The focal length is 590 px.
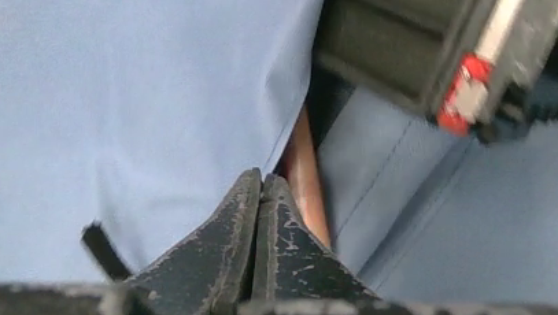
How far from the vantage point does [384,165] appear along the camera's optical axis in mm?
215

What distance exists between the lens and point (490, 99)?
0.140m

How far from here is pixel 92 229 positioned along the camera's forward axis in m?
0.233

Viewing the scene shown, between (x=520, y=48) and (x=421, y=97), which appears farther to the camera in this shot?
(x=421, y=97)

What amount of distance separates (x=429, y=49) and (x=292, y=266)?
0.322ft

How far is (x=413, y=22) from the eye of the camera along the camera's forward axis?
168 millimetres

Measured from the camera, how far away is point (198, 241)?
0.099 metres

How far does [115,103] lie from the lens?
241 mm

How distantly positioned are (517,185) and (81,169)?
0.577ft

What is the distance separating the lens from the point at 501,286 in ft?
0.757

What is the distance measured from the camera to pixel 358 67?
180mm

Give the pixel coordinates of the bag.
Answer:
[122,33]

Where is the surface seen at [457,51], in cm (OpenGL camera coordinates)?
(4.5, 2.7, -14.6)

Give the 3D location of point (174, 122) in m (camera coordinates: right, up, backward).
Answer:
(-0.039, 0.013, -0.224)

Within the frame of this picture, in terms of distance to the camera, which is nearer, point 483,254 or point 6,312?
point 6,312

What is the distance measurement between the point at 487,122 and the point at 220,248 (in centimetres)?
8.1

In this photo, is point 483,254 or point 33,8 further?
point 33,8

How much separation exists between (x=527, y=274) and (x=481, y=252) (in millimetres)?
20
